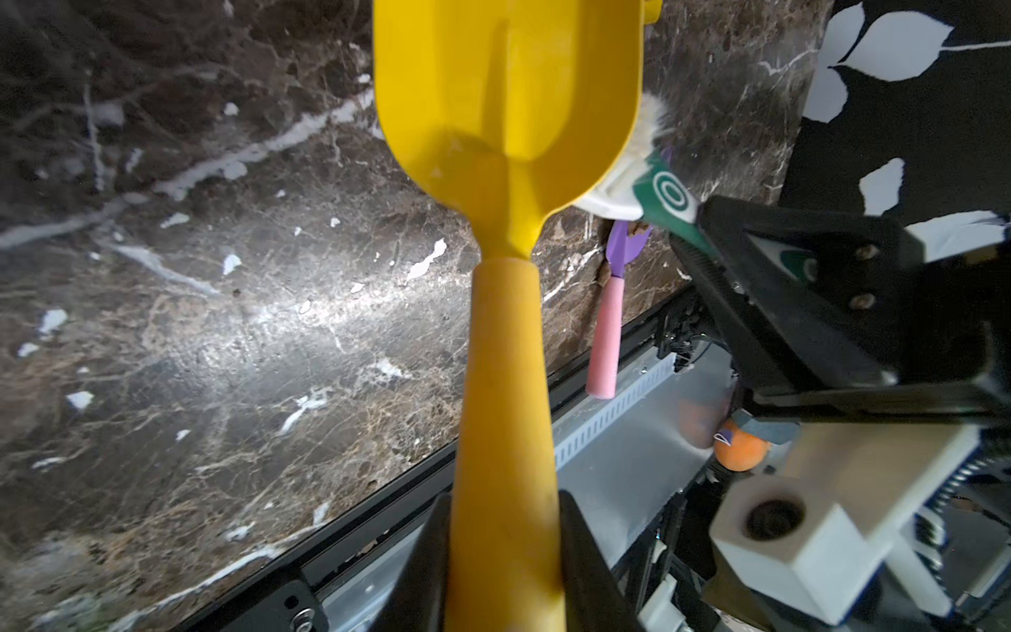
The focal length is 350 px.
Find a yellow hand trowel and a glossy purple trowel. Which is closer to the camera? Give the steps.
Yellow hand trowel: pixel (511, 82), depth ≈ 9.5 cm
Glossy purple trowel: pixel (626, 244), depth ≈ 32.7 cm
Compare the depths: 9.5 < 32.7
Closer to the camera: yellow hand trowel
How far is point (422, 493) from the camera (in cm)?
27.0
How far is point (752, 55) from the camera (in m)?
0.375
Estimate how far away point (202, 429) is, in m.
0.164
